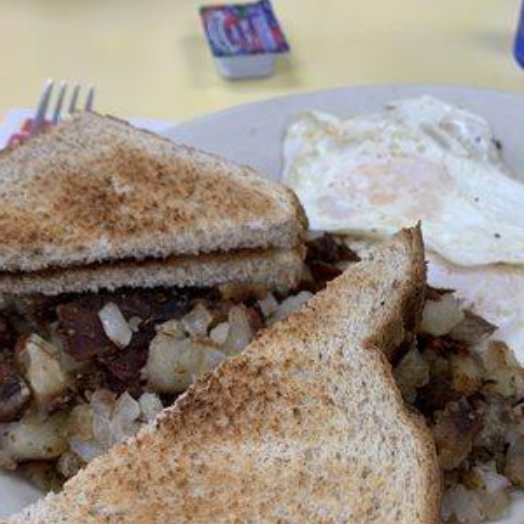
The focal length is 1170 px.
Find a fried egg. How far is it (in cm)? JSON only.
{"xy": [427, 187], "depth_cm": 39.3}
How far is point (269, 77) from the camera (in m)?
0.483
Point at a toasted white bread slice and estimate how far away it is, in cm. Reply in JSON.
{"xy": [75, 210], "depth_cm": 34.9}
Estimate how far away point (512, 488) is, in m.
0.305
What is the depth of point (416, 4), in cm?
52.7
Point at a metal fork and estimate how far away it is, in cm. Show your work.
Position in the image: (60, 103)
Edges: (30, 123), (93, 86)
Size in pixels = √((93 − 30)² + (123 − 86)²) = 73 px
True size ≈ 2.7 cm
Depth = focal length × true size ÷ size in pixels = 1170 × 2.7 ÷ 73 = 43.3 cm
